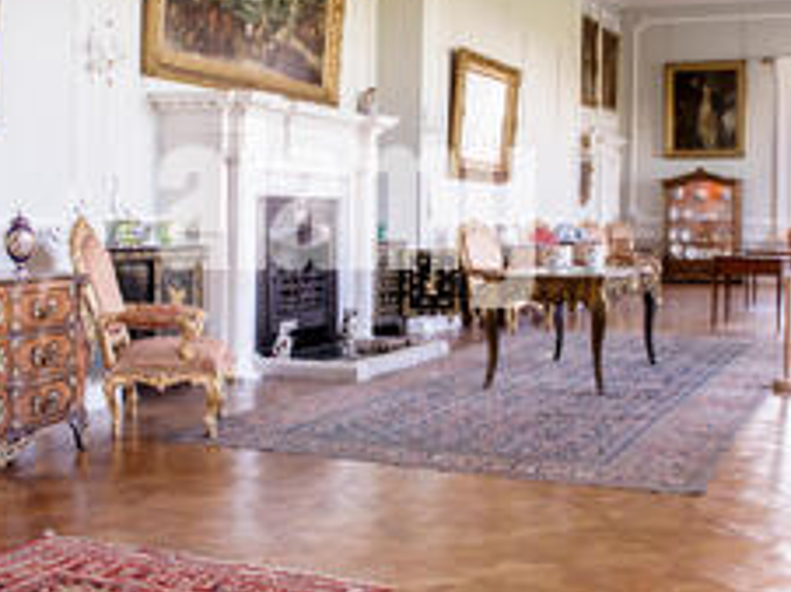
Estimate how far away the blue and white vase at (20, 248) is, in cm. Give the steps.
Edge pixels: (20, 213), (20, 274)
Actual span ≈ 30.3 cm
Span in the image = 274 − 213 = 61 px
Focal length ≈ 1170 px
Depth = focal length × actual span / span in the image = 1170 × 30.3 / 61 = 581.2 cm
